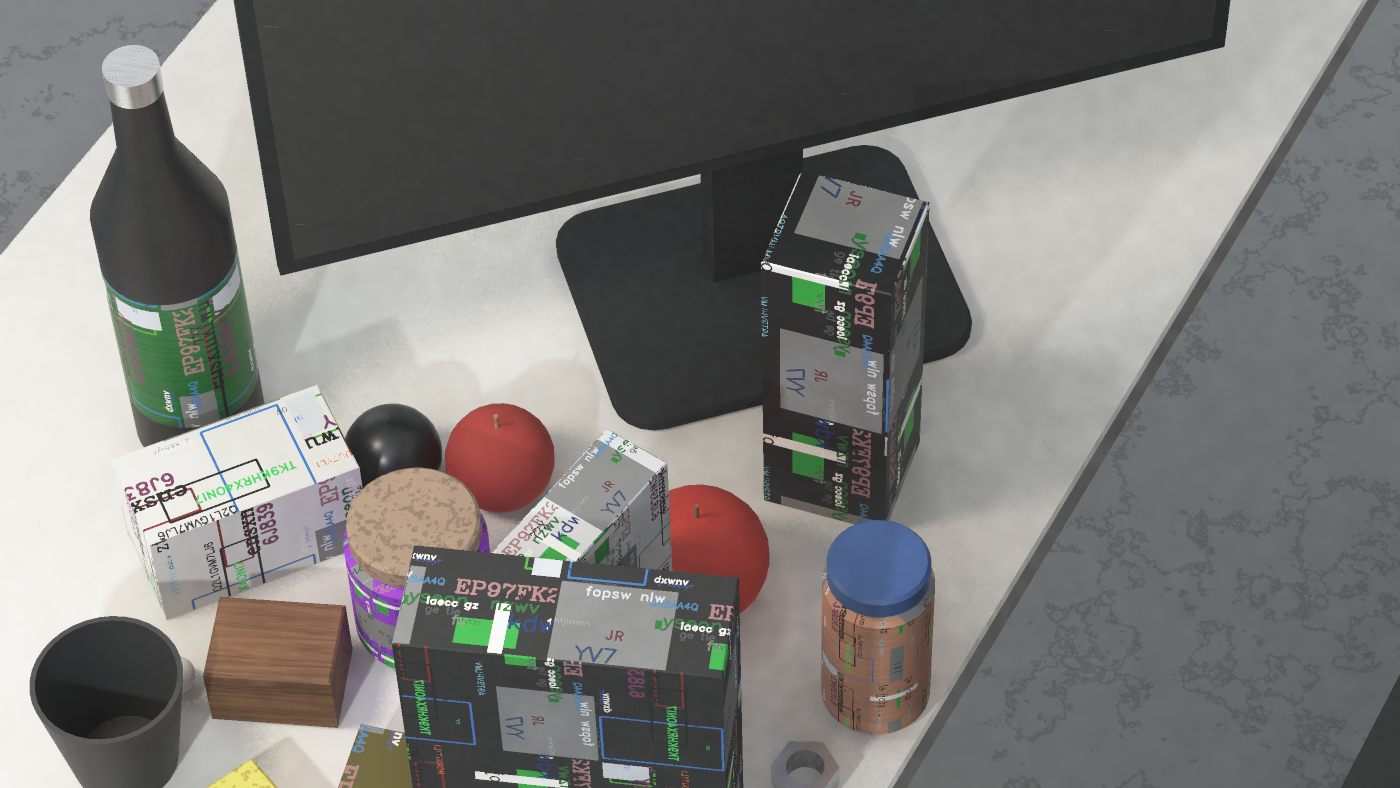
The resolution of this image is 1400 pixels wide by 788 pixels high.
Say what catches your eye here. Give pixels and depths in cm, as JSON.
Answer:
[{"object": "nut", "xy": [805, 758], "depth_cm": 209.6}, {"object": "jar", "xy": [877, 627], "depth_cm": 202.8}]

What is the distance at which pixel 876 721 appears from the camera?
209.8cm

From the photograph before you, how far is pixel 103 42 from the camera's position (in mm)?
3347

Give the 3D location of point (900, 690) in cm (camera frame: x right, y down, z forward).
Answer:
(10.8, 15.9, 207.8)

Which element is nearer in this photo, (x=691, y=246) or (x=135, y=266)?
(x=135, y=266)

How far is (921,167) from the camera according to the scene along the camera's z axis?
236.8 cm

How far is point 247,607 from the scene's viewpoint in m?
2.121

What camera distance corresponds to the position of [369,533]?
2.087 m

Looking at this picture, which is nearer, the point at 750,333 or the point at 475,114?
the point at 475,114

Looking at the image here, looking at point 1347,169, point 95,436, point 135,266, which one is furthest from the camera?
point 1347,169

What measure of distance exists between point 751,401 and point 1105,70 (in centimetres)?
28.1

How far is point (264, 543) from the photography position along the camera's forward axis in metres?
2.158

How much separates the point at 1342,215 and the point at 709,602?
1.408 m

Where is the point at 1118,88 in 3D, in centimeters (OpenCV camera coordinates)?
(26.0, -19.0, 240.5)

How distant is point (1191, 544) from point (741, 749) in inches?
40.13

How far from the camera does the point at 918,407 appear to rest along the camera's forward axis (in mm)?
2203

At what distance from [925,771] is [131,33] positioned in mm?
1009

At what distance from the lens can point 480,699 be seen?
1.934m
